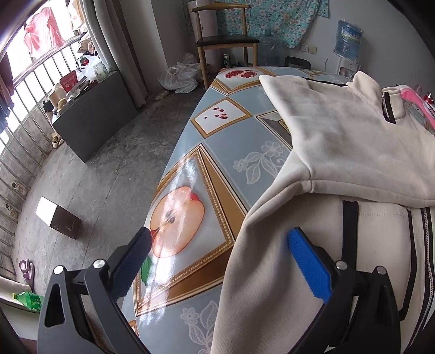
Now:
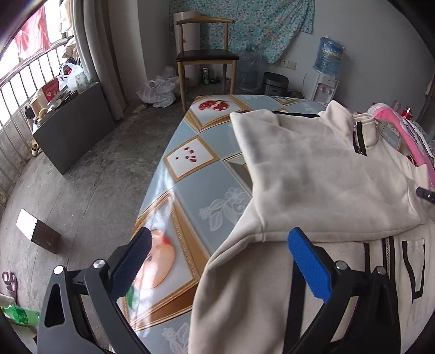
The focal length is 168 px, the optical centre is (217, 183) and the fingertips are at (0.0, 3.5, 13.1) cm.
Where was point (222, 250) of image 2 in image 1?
[263, 201]
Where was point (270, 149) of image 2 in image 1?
[304, 107]
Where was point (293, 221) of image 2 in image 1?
[340, 172]
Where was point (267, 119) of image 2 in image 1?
[297, 82]
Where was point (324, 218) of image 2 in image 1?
[369, 173]
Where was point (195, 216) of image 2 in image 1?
[228, 168]
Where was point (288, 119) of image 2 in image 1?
[318, 85]
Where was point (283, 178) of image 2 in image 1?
[323, 132]
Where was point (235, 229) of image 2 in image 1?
[277, 178]
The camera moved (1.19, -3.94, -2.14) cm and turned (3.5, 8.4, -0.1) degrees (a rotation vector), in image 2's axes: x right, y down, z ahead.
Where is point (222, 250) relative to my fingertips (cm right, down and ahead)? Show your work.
In image 1: (263, 201)
Lens distortion: too large to triangulate
Depth ≈ 13.9 cm
Right of the camera ≈ 0.4 cm
Down from the camera ≈ 5.9 cm
From the fingertips = (right, down, depth) − fingertips = (0.4, 5.9, 13.9) − (0.0, 3.5, 13.1) = (0.4, 2.4, 0.8) cm
If I closed now, would that point be between the fingertips? no
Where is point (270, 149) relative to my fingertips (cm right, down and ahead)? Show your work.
In image 1: (304, 107)
Lens distortion: too large to triangulate
Depth ≈ 22.0 cm
Right of the camera ≈ 7.3 cm
Down from the camera ≈ -4.7 cm
From the fingertips = (right, down, depth) − fingertips = (7.3, -4.7, 22.0) − (0.0, 3.5, 13.1) = (7.3, -8.2, 8.9) cm
If I closed now, would that point be between the fingertips? no
